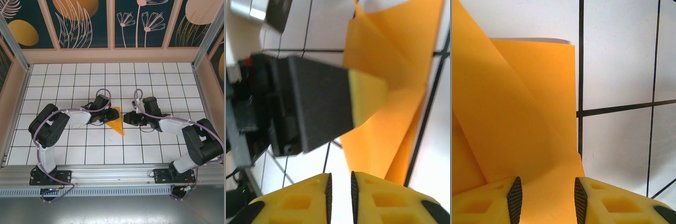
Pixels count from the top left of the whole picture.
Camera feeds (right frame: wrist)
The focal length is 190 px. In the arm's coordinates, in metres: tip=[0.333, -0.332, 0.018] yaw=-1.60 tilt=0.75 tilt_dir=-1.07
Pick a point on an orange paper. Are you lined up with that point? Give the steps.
Orange paper: pixel (487, 119)
Spot straight below the gripper: (541, 181)
Offset right in the picture ≈ -0.027 m
Offset up in the picture ≈ 0.035 m
Picture right, in the arm's axes = (cos(yaw), sin(yaw)) = (cos(-1.60), sin(-1.60)) = (-0.029, -1.000)
Picture up, in the arm's axes = (-sin(yaw), cos(yaw)) = (1.000, -0.029)
Move = offset right × picture right + offset up × picture up = -0.027 × (-0.029, -1.000) + 0.035 × (1.000, -0.029) = (0.036, 0.026) m
Target = tip + move = (0.333, -0.332) + (0.036, 0.026) = (0.369, -0.306) m
Distance to move = √(0.036² + 0.026²) = 0.044 m
Lined up (within 0.02 m)? 0.044 ≥ 0.02, so no
